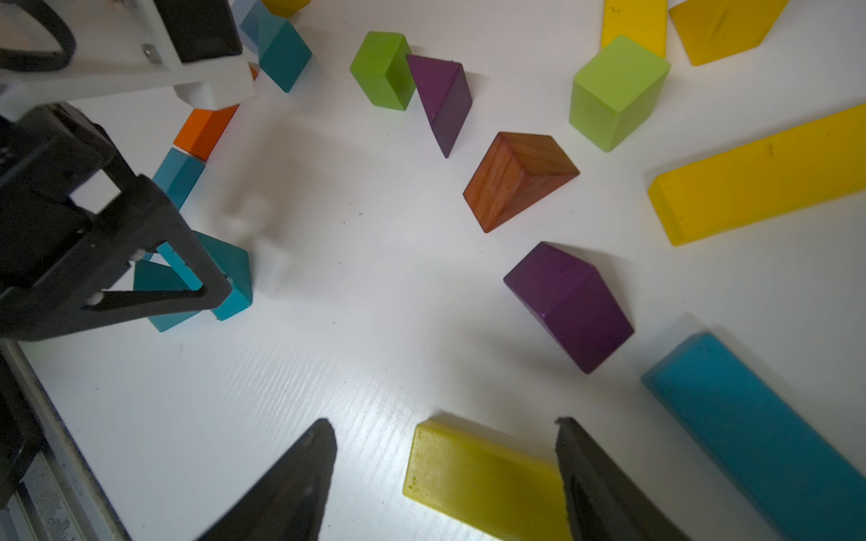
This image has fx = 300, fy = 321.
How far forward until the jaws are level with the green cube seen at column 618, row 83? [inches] about 4 inches
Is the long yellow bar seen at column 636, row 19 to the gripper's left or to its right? right
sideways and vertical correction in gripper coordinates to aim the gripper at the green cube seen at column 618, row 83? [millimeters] right: 82 millimeters and up: 95 millimeters
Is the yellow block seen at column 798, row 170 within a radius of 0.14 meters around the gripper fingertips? no
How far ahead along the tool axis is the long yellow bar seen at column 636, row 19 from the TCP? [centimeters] about 14 centimeters
